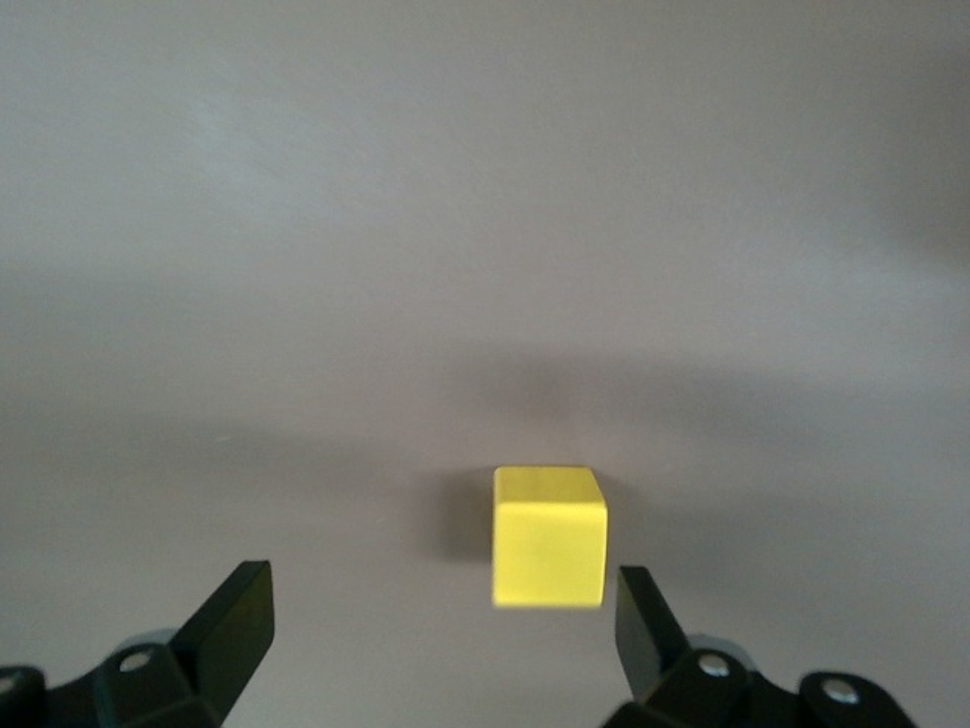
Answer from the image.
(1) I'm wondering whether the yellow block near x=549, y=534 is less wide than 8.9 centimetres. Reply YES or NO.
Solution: YES
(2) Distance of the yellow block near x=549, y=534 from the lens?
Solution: around 25.7 centimetres
